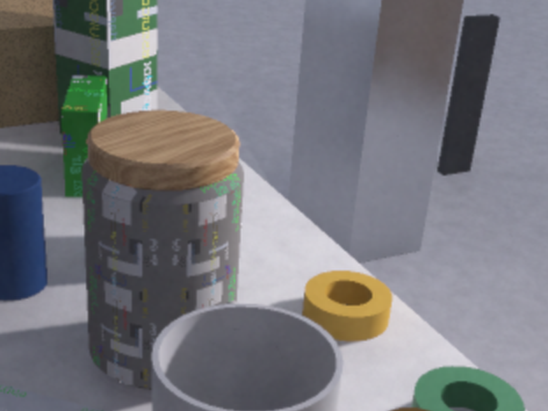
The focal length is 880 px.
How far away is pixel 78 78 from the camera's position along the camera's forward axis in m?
0.756

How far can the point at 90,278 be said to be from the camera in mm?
488

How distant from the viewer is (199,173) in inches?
17.59

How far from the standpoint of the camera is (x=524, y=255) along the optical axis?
256.7 centimetres

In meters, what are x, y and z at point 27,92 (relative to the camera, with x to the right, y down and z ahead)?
(-0.233, -0.107, 0.840)

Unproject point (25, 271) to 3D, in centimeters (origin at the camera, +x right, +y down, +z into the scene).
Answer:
(-16.1, 4.3, 57.0)

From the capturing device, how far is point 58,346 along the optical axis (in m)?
0.534

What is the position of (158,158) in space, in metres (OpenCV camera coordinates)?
(-0.058, -0.023, 0.445)

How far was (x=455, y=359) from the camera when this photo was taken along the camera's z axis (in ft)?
1.807

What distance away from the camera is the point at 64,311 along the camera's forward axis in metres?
0.569

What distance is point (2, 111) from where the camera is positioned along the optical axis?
32.86 inches

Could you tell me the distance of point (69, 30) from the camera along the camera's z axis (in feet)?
2.574
